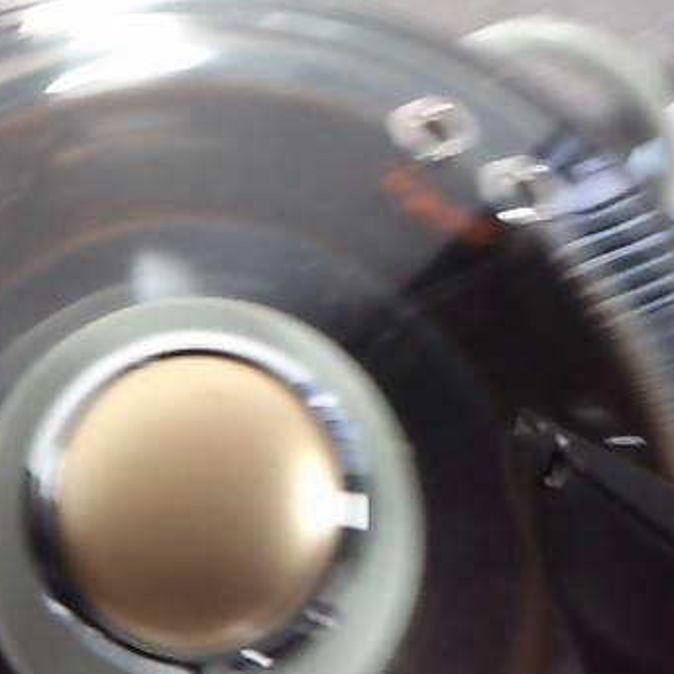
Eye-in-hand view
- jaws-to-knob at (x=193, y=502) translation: left 0.2 inches, down 0.1 inches, back 0.4 inches
